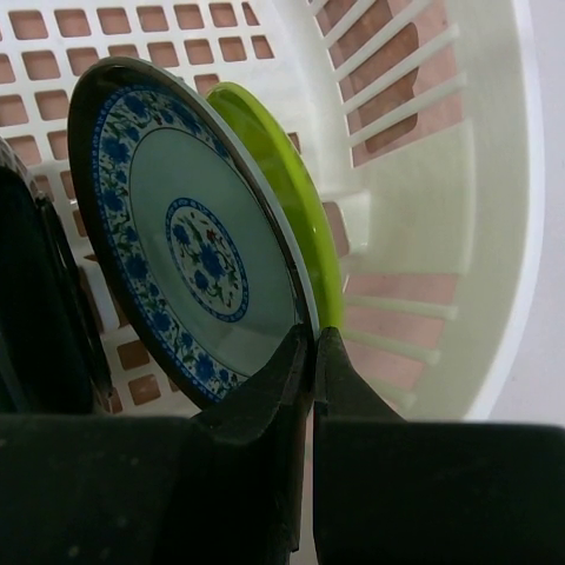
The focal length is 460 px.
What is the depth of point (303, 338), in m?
0.131
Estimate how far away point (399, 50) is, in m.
0.246
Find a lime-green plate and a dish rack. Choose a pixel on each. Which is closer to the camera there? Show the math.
Lime-green plate: at (256, 126), depth ≈ 16.2 cm
Dish rack: at (405, 100), depth ≈ 25.1 cm
Depths: 16.2 < 25.1
Closer to the camera: lime-green plate
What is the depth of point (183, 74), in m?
0.283
